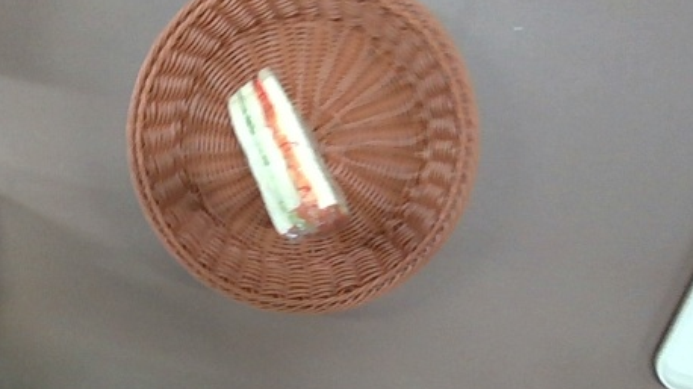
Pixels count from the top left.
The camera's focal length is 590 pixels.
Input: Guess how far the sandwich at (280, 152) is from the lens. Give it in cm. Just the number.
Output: 45.7
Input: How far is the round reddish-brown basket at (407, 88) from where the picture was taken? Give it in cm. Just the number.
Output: 51.2
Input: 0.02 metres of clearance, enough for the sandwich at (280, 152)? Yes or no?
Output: no
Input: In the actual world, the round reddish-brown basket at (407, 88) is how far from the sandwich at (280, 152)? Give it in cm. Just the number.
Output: 13.9
